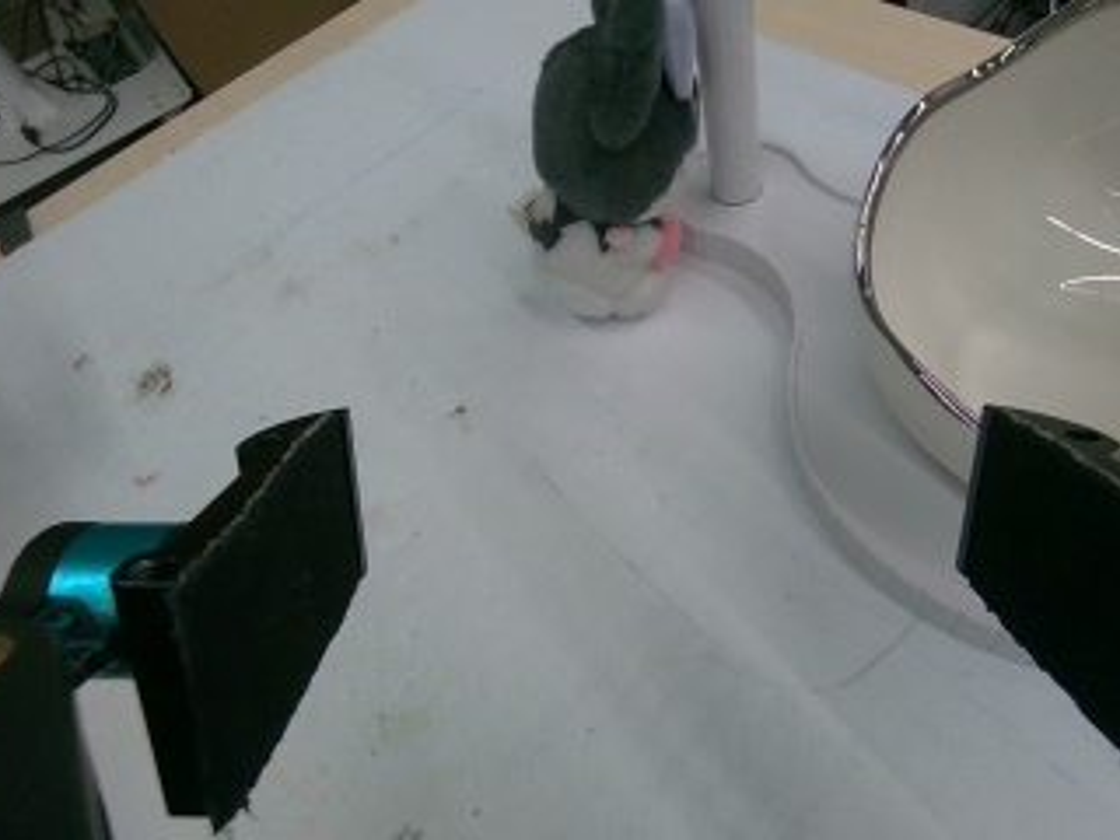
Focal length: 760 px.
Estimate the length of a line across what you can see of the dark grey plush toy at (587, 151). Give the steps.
Real size ≈ 4.8 cm
Edges: (532, 143), (681, 165)
Size in pixels = √((681 − 532)² + (165 − 143)²) = 151 px
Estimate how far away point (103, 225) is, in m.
0.431
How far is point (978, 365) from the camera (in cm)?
23.7
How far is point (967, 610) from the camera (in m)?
0.199
